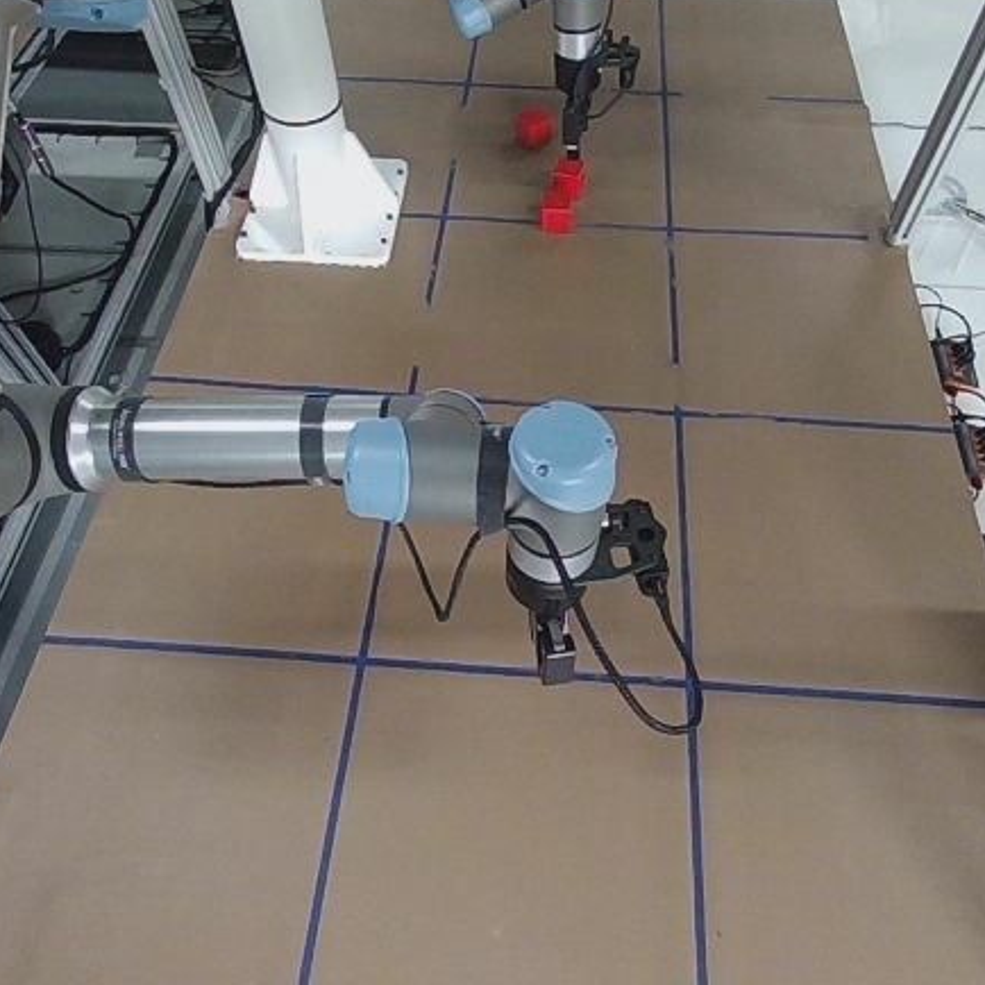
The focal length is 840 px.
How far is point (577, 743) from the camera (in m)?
0.967
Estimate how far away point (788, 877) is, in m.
0.890
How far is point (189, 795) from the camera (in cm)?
93.6
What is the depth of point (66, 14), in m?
0.644
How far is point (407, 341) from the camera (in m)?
1.316
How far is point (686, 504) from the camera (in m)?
1.150
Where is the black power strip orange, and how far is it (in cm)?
(954, 357), 138.7 cm
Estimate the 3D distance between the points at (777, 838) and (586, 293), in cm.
83.0
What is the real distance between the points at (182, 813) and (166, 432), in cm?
47.6
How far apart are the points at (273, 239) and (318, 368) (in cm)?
29.2
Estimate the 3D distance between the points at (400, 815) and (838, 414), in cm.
81.4
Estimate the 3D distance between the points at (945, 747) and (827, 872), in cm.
20.7
